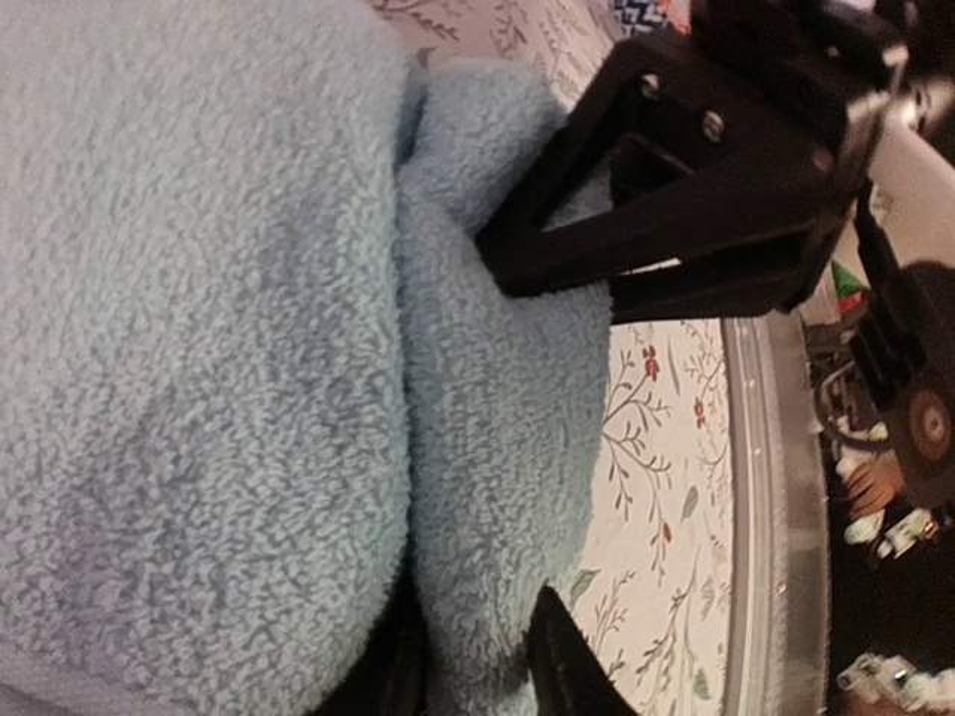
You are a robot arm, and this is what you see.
[request] left/right distance from the fingertips to the towel at (203, 413)
[reply] From here, 0.044 meters to the left.
[request] How far above or below the gripper's pointing line is the towel at (203, 413) in the wrist camera image?
[reply] That's 0.046 meters up, gripper frame.
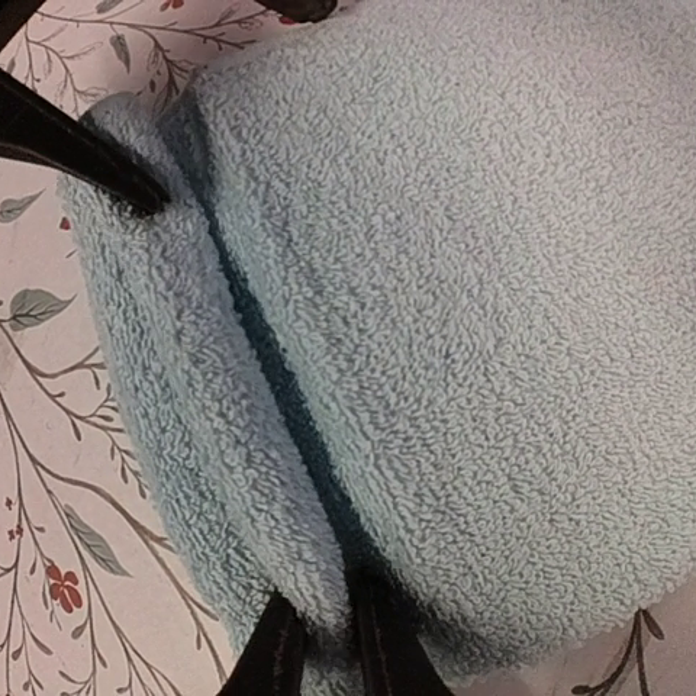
[request] left/right distance from the fingertips to the towel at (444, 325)
[reply] From here, 0.022 meters to the right.
[request] How far above or below the gripper's pointing line is the towel in the wrist camera image?
[reply] That's 0.051 meters up, gripper frame.
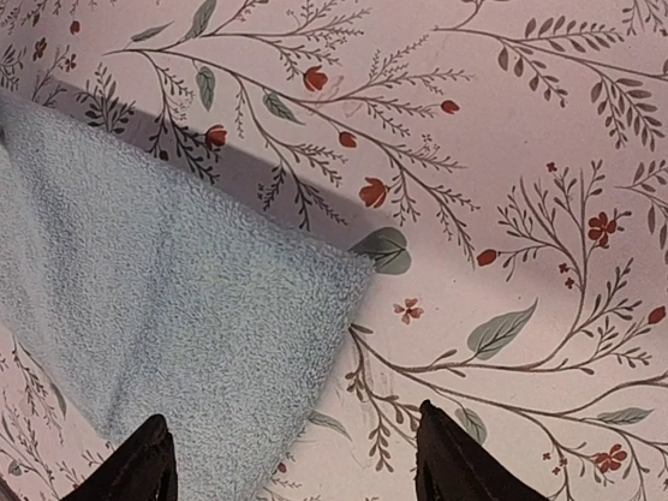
[request] left/right distance from the fingertips to the blue towel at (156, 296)
[reply] From here, 0.063 meters to the left.
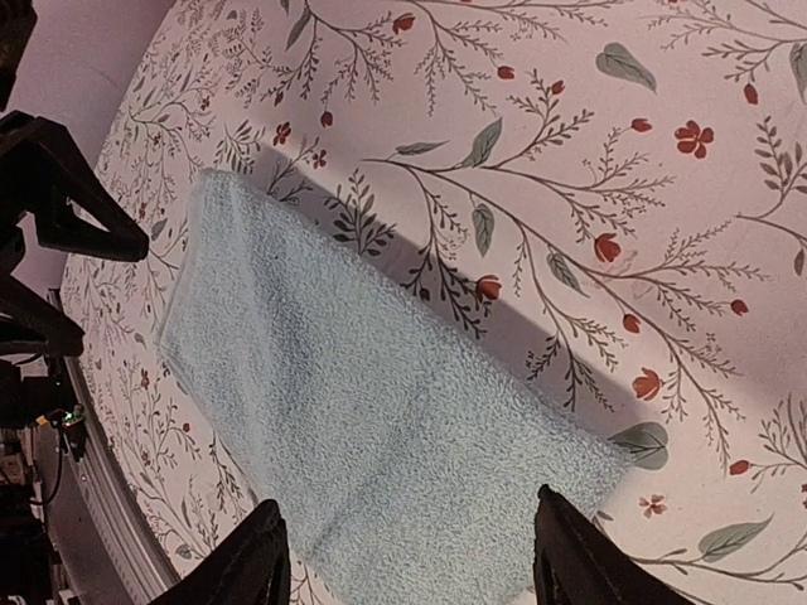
[request] left/right distance from the fingertips to the blue towel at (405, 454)
[reply] From here, 0.001 meters to the left.
